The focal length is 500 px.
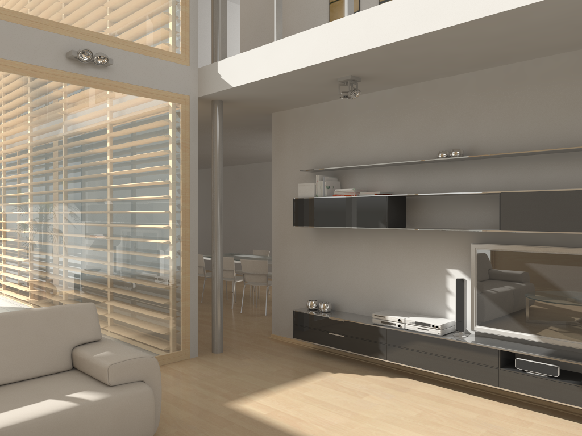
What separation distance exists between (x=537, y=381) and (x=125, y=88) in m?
4.20

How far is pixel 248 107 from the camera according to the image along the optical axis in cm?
570

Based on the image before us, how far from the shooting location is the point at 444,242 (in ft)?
14.7

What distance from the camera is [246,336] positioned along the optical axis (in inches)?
240

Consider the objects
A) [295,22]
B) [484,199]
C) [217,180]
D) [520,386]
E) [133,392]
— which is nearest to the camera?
[133,392]

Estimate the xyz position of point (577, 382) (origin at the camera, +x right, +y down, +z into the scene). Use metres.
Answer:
(1.99, 1.15, 3.50)

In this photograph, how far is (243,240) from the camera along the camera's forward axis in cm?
1232

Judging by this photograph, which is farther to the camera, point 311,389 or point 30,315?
point 311,389

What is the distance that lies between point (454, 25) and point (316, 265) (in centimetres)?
301

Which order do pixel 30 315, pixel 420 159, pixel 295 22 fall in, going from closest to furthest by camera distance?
pixel 30 315 < pixel 420 159 < pixel 295 22

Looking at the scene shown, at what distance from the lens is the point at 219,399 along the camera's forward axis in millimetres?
4036

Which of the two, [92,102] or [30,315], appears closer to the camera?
[30,315]

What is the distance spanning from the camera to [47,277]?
418cm

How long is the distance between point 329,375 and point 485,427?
1.50 meters

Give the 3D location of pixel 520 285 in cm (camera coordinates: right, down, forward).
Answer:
(179, 53, 394)

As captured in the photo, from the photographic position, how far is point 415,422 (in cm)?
360

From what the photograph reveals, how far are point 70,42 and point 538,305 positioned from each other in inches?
172

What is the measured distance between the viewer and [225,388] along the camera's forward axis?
14.1 feet

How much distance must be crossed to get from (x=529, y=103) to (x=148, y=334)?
12.9ft

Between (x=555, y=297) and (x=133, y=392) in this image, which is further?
(x=555, y=297)

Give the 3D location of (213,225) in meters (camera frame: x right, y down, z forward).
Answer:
(-0.83, 0.08, 5.37)

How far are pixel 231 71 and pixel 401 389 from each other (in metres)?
3.29

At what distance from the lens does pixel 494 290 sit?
13.4 feet
